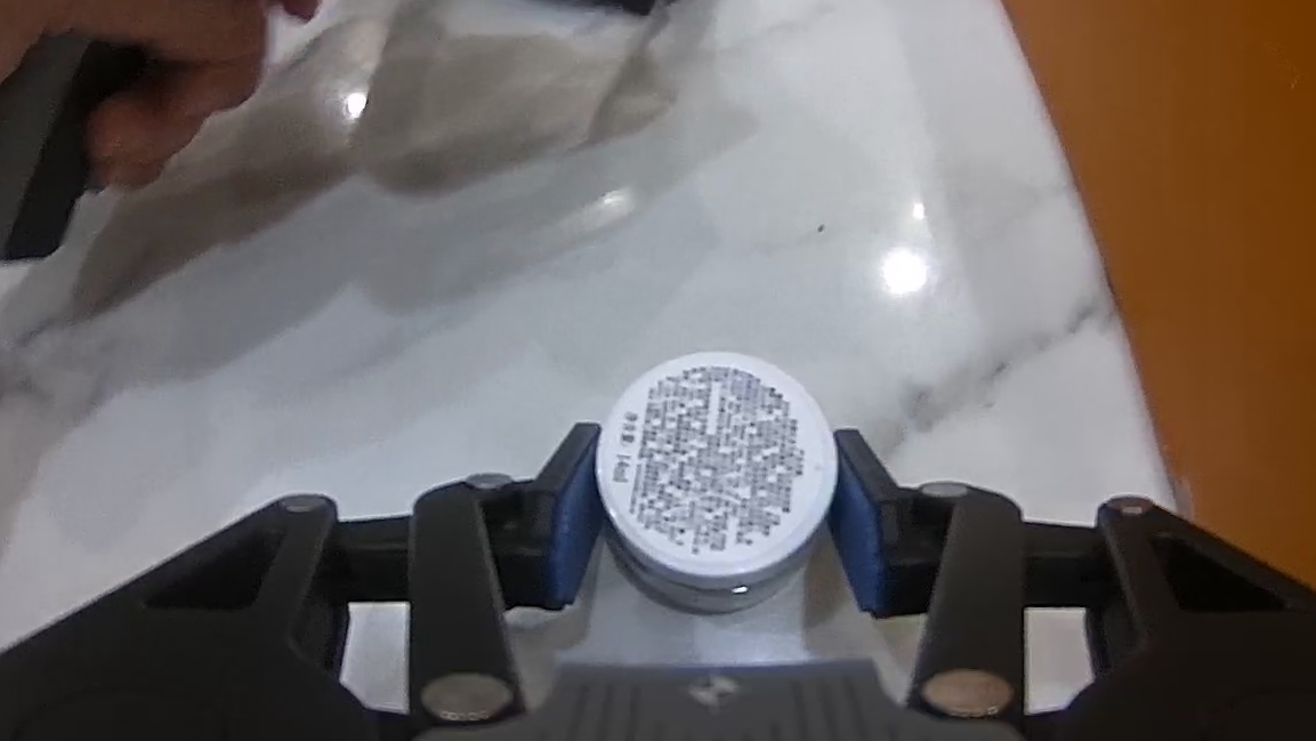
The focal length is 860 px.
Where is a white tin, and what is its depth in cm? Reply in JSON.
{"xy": [717, 467], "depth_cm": 12.1}
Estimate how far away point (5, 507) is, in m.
0.16
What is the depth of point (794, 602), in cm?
15.5
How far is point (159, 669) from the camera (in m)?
0.05
